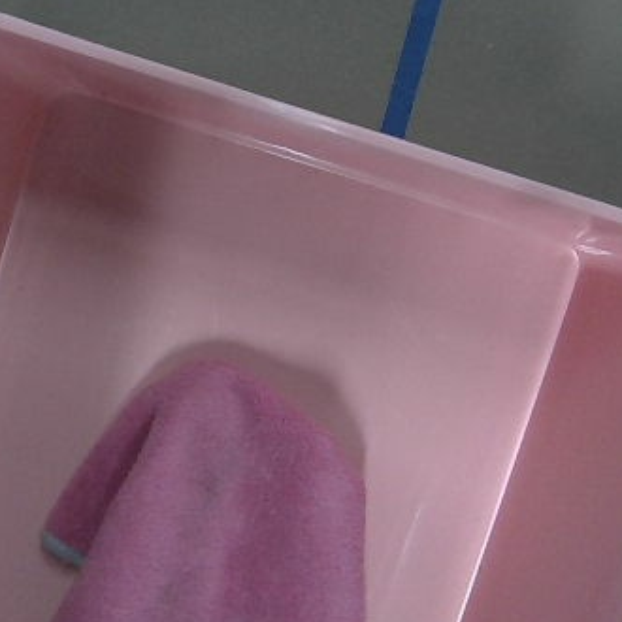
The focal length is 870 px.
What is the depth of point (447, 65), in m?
0.347
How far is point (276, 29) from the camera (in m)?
0.345
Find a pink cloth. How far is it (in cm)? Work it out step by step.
Pixel: (215, 541)
Edges: (46, 525), (364, 525)
Apparent size = 364 - 46 = 318 px
Real size: about 12.8 cm
Depth = focal length * real size / apparent size = 870 * 12.8 / 318 = 35.0 cm
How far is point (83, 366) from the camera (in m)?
0.354
